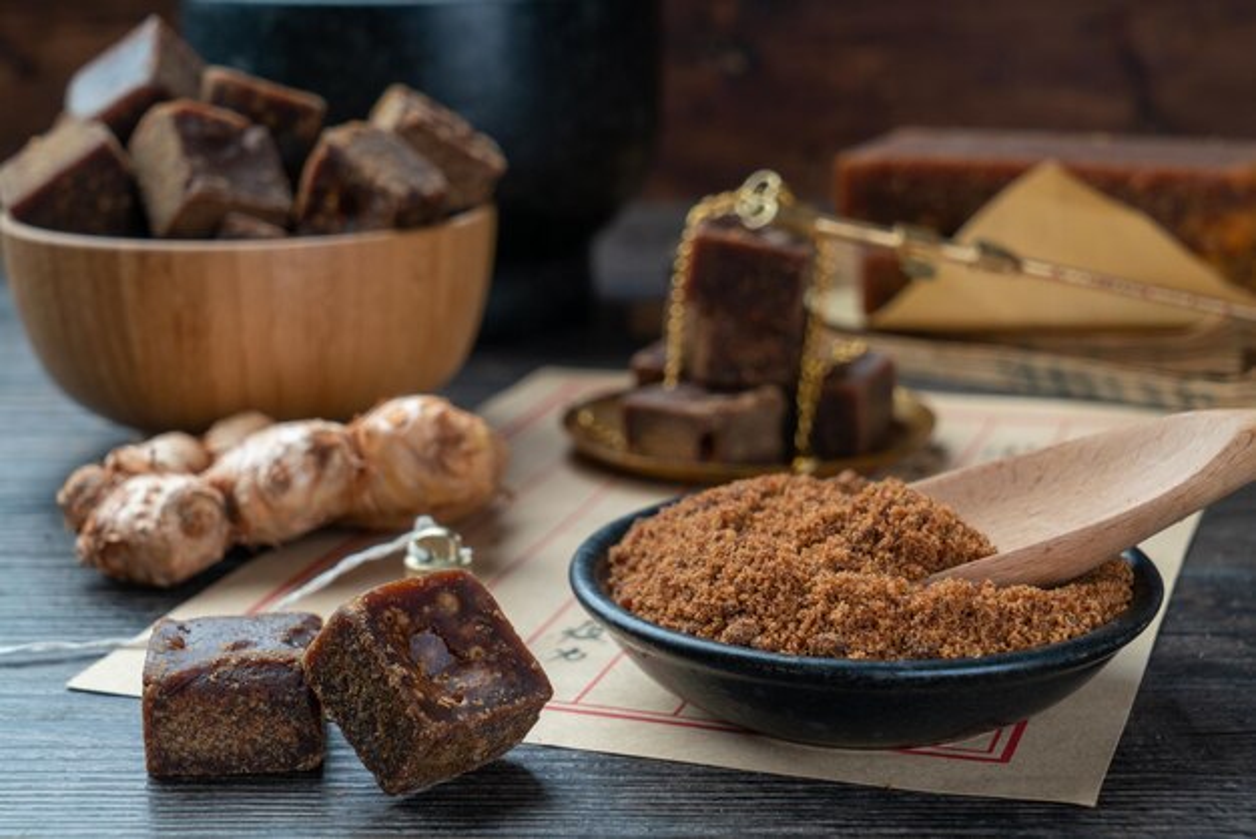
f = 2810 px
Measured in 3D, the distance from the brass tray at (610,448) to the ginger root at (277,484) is 0.108 metres.
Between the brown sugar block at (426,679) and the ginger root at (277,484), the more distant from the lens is the ginger root.
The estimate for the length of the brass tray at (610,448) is 0.091 metres.
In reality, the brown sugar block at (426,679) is 0.041 metres wide.
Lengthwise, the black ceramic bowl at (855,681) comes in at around 0.098 metres.
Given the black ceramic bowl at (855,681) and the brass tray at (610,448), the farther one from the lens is the brass tray.
